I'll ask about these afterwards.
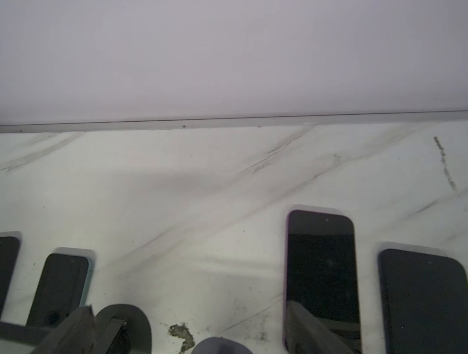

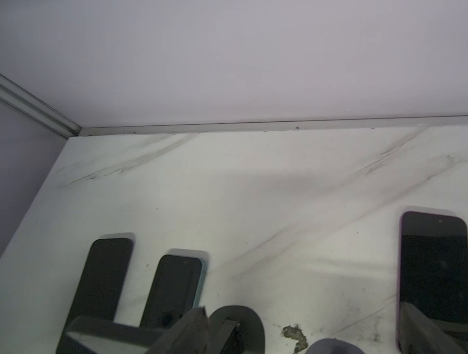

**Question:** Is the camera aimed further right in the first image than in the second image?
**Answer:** Yes

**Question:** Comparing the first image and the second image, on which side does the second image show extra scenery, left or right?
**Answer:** Left

